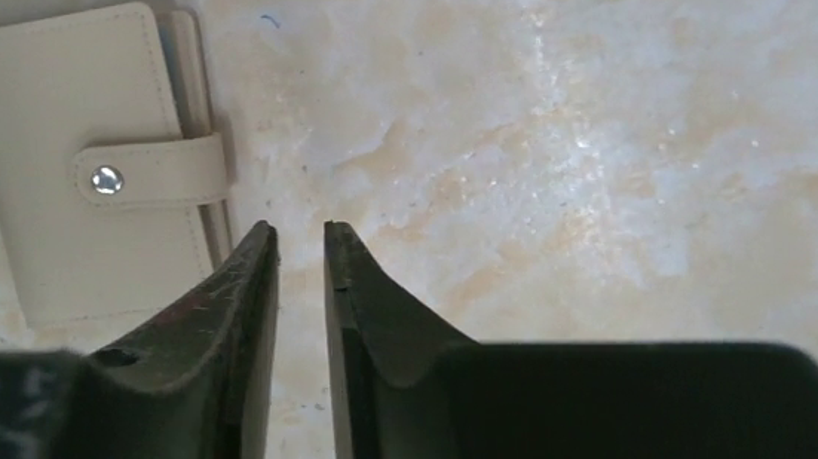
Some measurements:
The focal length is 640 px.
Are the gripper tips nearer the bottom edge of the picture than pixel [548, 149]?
Yes
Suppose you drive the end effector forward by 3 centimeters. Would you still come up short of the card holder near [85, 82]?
Yes
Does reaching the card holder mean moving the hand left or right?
Left
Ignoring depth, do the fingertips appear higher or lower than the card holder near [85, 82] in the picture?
Lower
